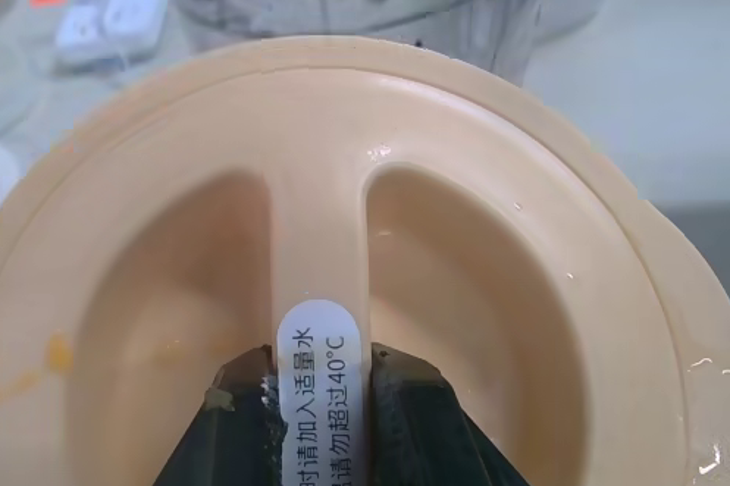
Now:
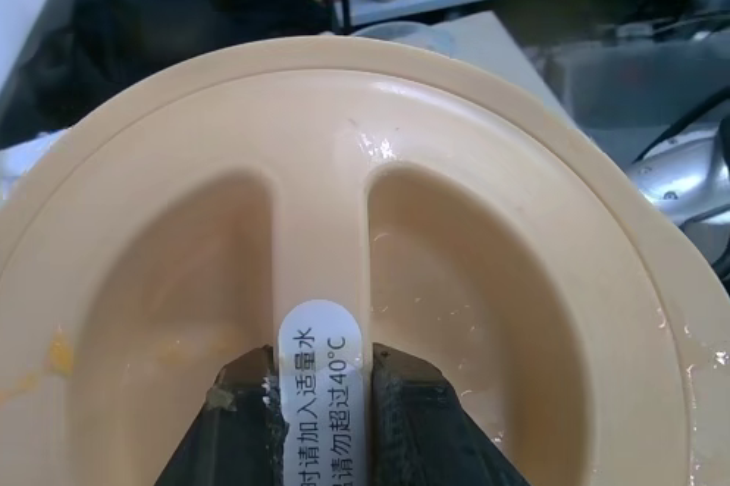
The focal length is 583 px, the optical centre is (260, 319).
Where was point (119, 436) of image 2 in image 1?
moved
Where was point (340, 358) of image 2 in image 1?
moved
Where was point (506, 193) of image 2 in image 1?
moved
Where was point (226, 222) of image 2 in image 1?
moved
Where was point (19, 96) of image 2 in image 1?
out of view
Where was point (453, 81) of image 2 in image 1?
moved
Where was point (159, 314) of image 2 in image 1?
moved
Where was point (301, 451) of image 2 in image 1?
moved
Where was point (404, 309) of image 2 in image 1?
moved
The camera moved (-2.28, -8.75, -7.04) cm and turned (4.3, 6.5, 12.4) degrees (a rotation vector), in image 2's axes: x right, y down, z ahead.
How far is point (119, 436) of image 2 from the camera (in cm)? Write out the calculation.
Same point in image 1: it moved, so can't triangulate
Estimated depth ≈ 10.7 cm
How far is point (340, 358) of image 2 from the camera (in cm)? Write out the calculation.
Same point in image 1: it moved, so can't triangulate
Estimated depth ≈ 8.7 cm
